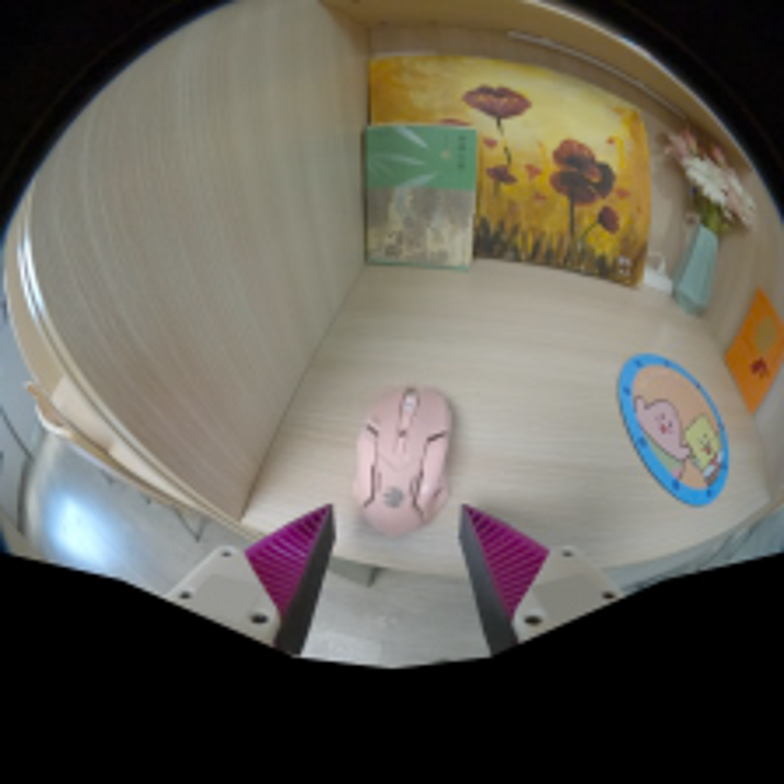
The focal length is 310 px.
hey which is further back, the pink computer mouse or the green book green book
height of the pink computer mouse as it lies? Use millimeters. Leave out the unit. 39
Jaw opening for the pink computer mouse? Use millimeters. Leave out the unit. 57
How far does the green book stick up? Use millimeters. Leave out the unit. 217
